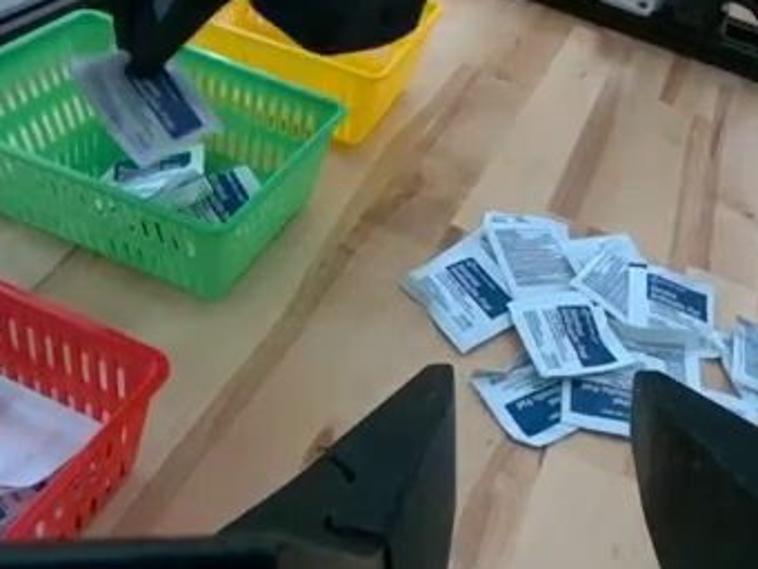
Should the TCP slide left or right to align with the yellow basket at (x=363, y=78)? Left
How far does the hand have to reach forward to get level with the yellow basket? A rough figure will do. 296 millimetres
